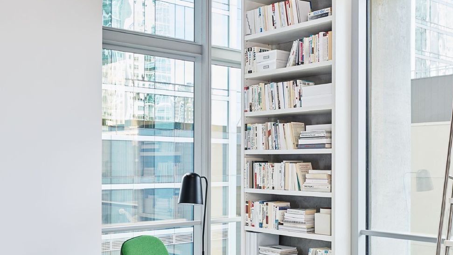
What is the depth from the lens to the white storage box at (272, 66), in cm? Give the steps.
Opposite edges: (256, 68), (286, 63)
Physical size parallel to the image plane: about 24.4 cm
Size in pixels = sqrt((286 - 256)^2 + (68 - 63)^2) = 30 px
Focal length: about 560 px
Distance from the camera = focal length * physical size / size in pixels = 560 * 24.4 / 30 = 455.5 cm
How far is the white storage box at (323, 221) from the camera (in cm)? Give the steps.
Opposite edges: (322, 208), (322, 234)
Physical size parallel to the image plane: about 19.2 cm
Size in pixels = 234 - 208 = 26 px
Distance from the camera = focal length * physical size / size in pixels = 560 * 19.2 / 26 = 413.5 cm
